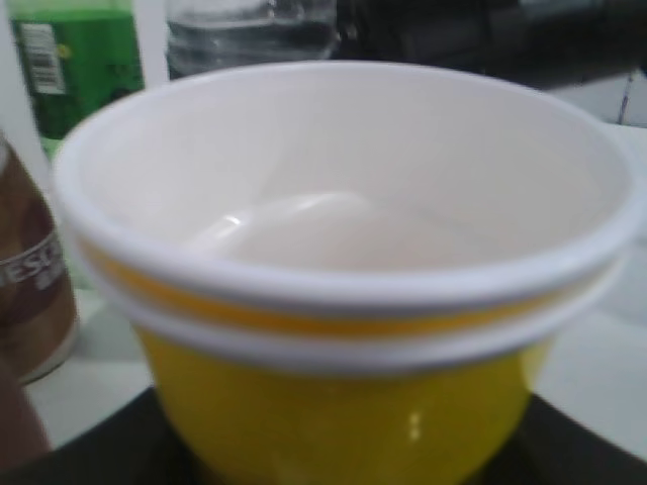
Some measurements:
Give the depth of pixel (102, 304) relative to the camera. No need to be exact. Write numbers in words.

Twenty-eight centimetres.

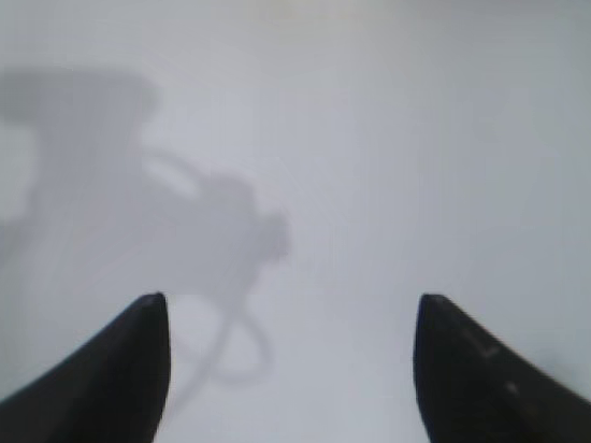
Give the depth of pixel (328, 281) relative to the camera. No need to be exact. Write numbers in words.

Twenty-seven centimetres.

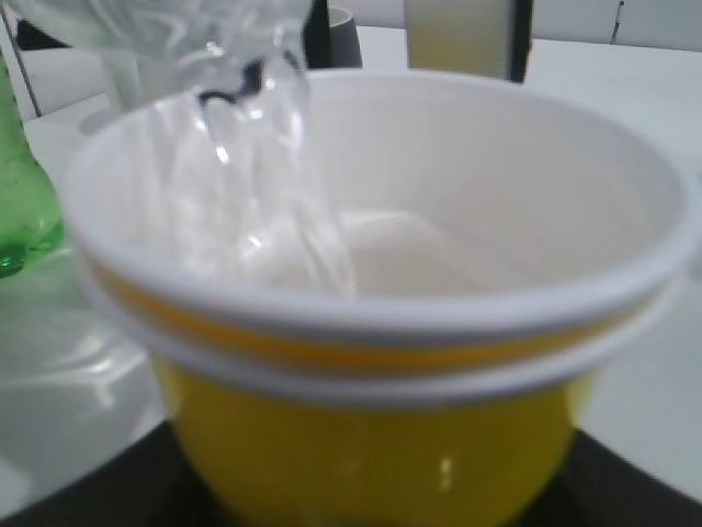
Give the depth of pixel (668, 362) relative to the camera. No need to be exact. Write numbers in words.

Twenty centimetres.

